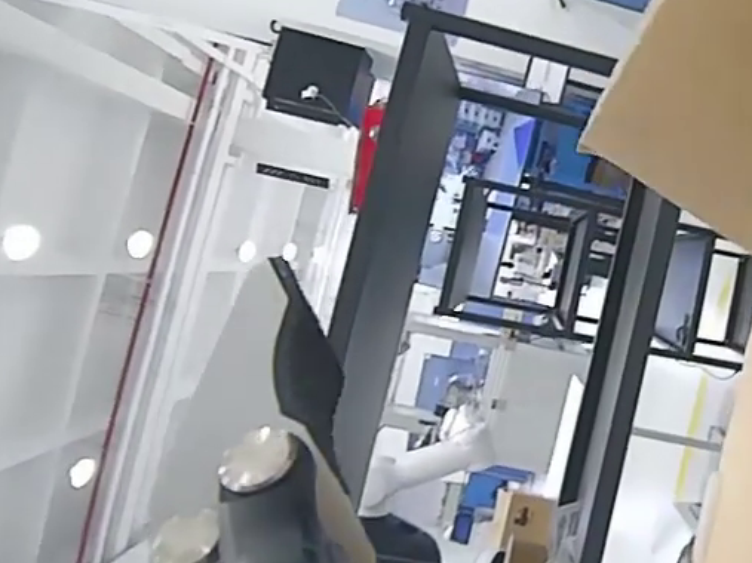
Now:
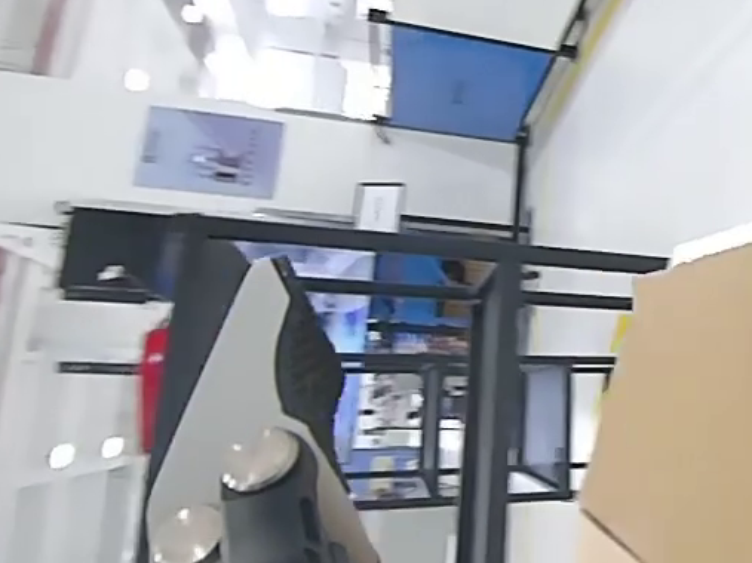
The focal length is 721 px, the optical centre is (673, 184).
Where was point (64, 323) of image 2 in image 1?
[263, 133]
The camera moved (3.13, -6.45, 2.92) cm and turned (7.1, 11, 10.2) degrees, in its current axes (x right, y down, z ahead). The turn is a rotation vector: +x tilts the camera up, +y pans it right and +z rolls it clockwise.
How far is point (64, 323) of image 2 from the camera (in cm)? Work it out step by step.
Match in image 1: (263, 133)
Lens distortion: too large to triangulate
Estimated depth ~ 421.1 cm
